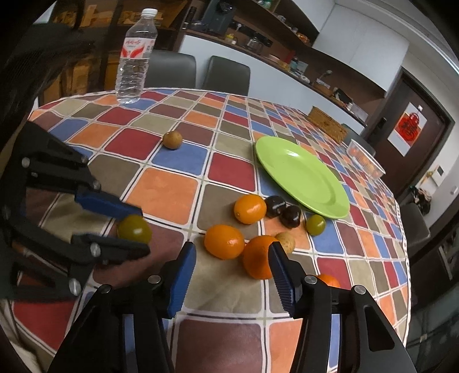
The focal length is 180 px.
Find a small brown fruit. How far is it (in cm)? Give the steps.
Location: (172, 140)
Edges: (169, 149), (175, 130)
Apparent size = √((175 − 169)² + (149 − 130)²) = 20 px
True size ≈ 2.7 cm
Depth = focal length × true size ÷ apparent size = 180 × 2.7 ÷ 20 = 24.3 cm
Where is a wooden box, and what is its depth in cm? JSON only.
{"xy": [327, 123], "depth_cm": 83.6}
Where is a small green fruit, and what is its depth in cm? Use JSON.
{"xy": [315, 225], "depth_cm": 21.3}
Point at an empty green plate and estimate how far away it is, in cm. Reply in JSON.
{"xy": [301, 175], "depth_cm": 32.2}
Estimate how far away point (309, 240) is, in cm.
21.4
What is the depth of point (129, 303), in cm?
6.0
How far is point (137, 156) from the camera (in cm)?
20.1
